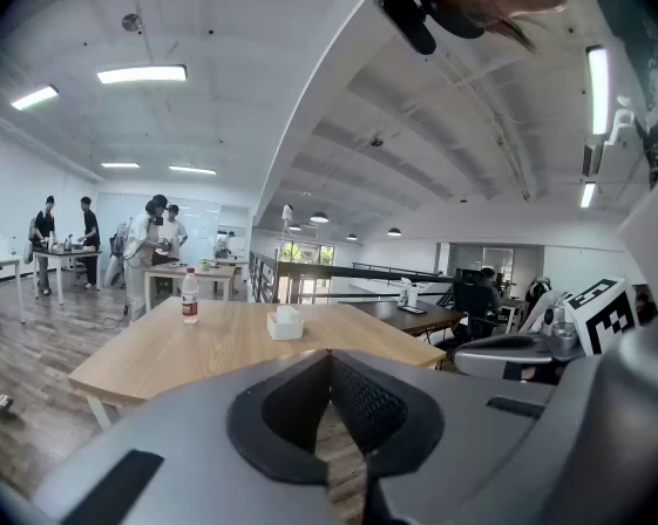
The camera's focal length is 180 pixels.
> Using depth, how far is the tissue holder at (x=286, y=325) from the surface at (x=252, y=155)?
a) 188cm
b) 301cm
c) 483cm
c) 483cm
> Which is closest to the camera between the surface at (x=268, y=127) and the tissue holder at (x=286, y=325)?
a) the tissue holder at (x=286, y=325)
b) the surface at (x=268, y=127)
a) the tissue holder at (x=286, y=325)
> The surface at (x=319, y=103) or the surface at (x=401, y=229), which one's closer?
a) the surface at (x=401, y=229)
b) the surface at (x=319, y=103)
b) the surface at (x=319, y=103)
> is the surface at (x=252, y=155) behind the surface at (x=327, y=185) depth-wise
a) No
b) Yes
a) No
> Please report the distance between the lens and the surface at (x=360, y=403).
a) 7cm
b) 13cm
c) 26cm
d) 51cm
a) 7cm
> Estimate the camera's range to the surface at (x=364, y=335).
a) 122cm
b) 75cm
b) 75cm
